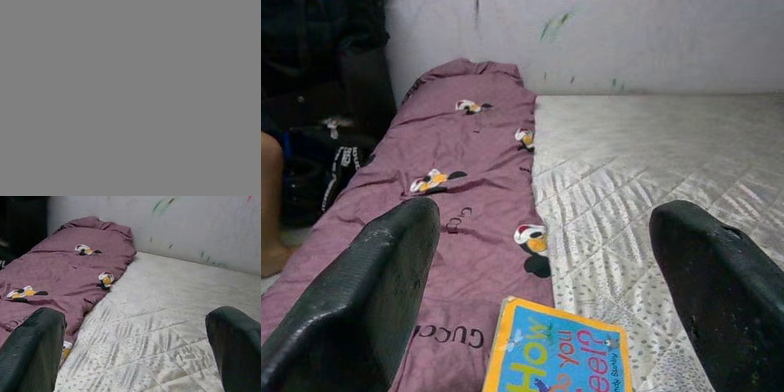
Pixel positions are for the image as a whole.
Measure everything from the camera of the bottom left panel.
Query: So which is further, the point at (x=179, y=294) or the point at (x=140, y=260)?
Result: I'd go with the point at (x=140, y=260).
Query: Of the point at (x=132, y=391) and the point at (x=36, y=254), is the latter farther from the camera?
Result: Yes.
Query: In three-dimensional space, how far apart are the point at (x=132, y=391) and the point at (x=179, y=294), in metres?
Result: I'd say 0.556 m.
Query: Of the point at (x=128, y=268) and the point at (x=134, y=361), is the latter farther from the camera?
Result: No.
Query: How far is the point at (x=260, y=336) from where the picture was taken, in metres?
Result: 0.074 m or so.
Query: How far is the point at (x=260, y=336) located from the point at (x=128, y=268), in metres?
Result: About 1.138 m apart.
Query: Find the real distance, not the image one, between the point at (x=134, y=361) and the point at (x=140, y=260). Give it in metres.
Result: roughly 0.768 m
